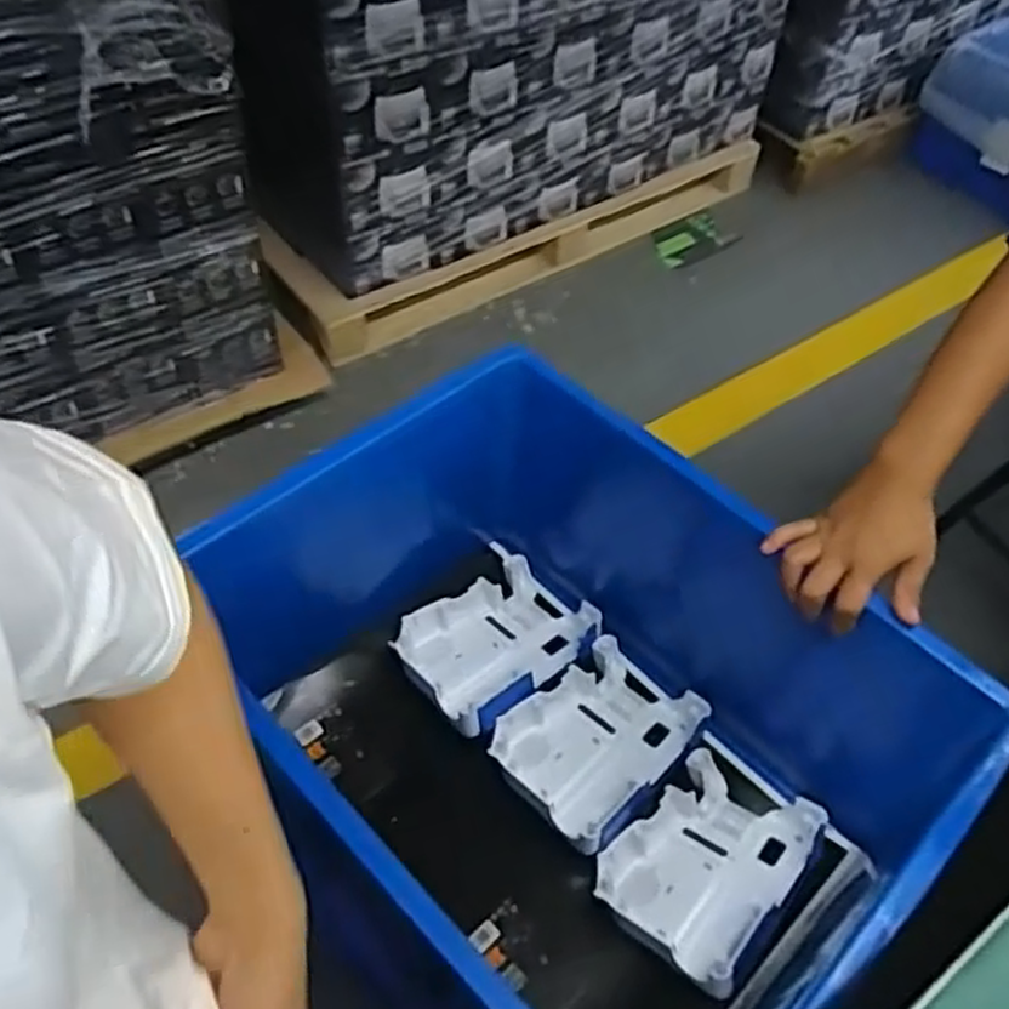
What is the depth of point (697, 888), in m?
0.814
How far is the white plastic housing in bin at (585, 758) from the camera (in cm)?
92.1
